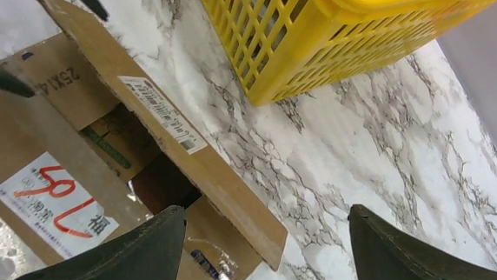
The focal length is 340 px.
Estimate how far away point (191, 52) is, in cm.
41.2
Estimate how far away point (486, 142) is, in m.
0.564
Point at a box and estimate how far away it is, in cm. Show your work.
Location: (61, 140)
Edges: (24, 241), (174, 106)
Size in the image = sqrt((174 - 24)**2 + (241 - 106)**2) = 202 px
Physical size ~ 14.3 cm
Distance from the camera = focal length * physical size / size in the image = 340 * 14.3 / 202 = 24.1 cm
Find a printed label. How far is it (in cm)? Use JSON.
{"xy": [41, 194], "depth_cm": 23.8}
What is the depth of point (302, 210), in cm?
41.3
